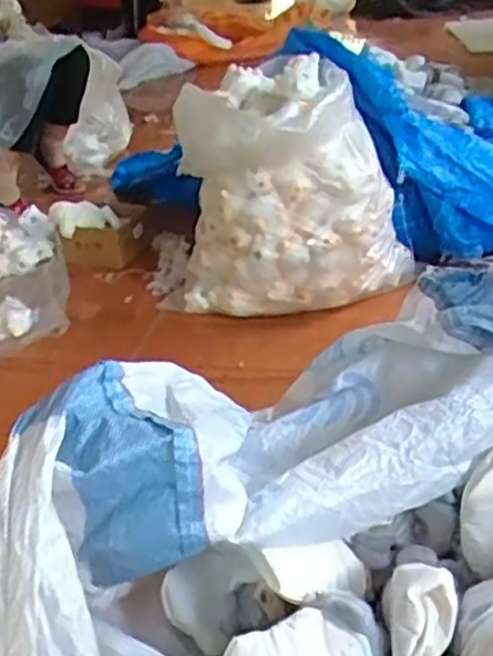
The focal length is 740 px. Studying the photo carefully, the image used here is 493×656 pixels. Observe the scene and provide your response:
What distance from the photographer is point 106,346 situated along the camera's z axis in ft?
5.355

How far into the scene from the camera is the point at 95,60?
1.907 m

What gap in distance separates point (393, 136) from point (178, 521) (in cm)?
103.4

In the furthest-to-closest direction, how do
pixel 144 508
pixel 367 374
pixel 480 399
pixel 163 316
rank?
pixel 163 316
pixel 367 374
pixel 480 399
pixel 144 508

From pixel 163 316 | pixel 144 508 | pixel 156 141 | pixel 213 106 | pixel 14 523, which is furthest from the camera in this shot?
pixel 156 141

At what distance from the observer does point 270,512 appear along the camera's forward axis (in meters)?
0.746

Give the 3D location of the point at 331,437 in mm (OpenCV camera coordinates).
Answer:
(101, 129, 879)

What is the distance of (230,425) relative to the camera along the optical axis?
818mm

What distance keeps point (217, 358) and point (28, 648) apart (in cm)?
86.1

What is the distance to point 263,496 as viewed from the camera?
0.764 meters

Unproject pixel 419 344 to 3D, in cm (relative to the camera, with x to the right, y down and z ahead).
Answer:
(20.8, 2.0, 89.0)

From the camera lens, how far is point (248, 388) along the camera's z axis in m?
1.364

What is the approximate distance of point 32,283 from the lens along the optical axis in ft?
5.408

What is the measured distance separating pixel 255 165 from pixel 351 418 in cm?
57.5

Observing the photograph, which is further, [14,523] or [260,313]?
[260,313]

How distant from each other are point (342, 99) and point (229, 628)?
2.958 feet

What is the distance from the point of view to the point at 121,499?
73.4 cm

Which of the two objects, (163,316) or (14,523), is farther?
(163,316)

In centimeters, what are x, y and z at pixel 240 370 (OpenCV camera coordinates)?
(-1.0, 7.7, 137.0)

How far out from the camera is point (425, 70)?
2562 millimetres

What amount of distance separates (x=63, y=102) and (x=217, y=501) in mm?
1516

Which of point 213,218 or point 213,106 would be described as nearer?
point 213,106

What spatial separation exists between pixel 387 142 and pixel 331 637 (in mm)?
1026
